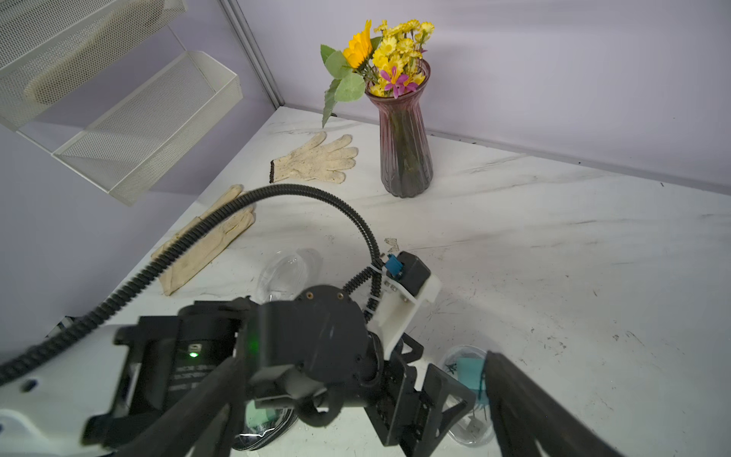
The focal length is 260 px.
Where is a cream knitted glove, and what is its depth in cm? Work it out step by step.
Location: (316, 160)
Edge pixels: (282, 157), (354, 157)
Apparent span = 354 - 282 = 72 px
Actual span ≈ 18.7 cm
Distance from the camera = focal length * actual span / apparent span = 260 * 18.7 / 72 = 67.5 cm
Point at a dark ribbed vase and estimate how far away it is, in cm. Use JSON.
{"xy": [407, 172], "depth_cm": 47.1}
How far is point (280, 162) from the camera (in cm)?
64.8
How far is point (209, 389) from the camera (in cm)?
7.7
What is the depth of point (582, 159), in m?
0.488
